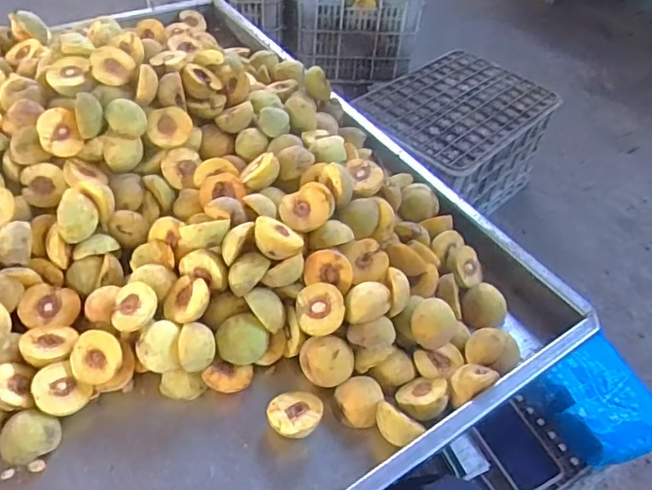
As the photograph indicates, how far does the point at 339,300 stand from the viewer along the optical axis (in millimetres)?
648

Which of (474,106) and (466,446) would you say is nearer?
(466,446)

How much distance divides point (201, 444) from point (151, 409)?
0.08 meters

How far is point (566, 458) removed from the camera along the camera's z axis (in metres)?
0.73

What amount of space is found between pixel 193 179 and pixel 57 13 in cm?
182.4

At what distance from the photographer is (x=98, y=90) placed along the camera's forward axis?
2.603 ft

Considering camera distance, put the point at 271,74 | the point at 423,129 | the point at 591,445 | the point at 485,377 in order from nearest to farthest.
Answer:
the point at 485,377 → the point at 591,445 → the point at 271,74 → the point at 423,129

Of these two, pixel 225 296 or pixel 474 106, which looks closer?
pixel 225 296

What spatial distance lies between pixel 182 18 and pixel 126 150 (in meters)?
0.59

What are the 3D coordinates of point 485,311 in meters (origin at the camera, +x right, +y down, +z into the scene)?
(0.220, 0.091, 0.758)

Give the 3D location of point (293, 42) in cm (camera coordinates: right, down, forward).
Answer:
(-9.1, -56.4, 154.0)

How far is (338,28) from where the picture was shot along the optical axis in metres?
1.45

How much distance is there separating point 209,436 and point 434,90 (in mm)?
1054

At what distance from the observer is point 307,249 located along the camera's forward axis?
720mm

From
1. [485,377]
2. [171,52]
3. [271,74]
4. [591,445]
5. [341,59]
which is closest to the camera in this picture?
[485,377]

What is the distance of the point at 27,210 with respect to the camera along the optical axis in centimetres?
74.6

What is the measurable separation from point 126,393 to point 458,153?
0.85 meters

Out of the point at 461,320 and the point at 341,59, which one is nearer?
the point at 461,320

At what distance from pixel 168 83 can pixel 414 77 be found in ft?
2.56

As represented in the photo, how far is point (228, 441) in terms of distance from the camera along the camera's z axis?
0.60 meters

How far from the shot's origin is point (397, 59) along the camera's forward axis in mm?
1533

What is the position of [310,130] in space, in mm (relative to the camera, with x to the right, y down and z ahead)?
(-23, -180, 864)

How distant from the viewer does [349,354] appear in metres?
0.64
